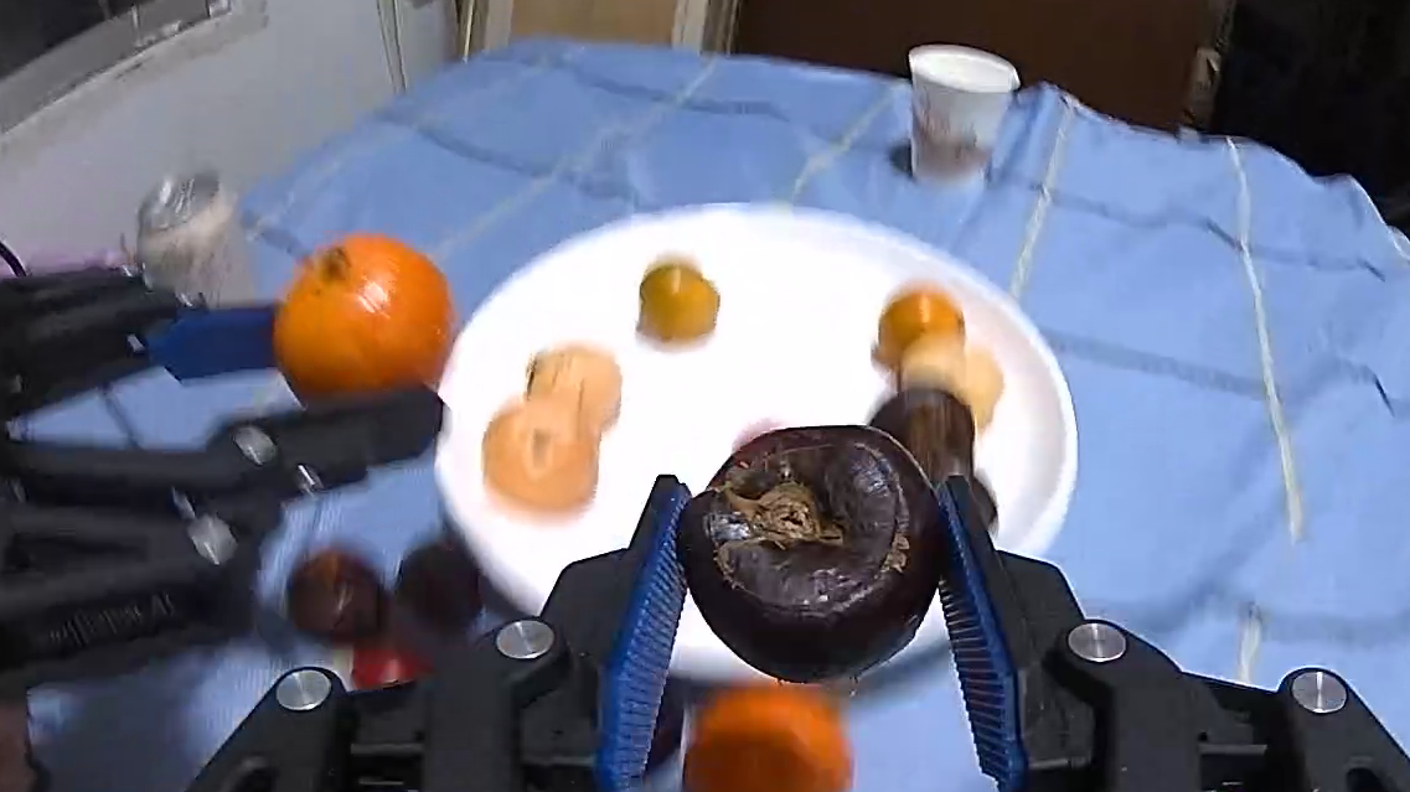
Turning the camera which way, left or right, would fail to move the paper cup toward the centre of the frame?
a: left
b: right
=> a: left
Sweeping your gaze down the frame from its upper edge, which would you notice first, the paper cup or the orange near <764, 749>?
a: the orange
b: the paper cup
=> b: the paper cup
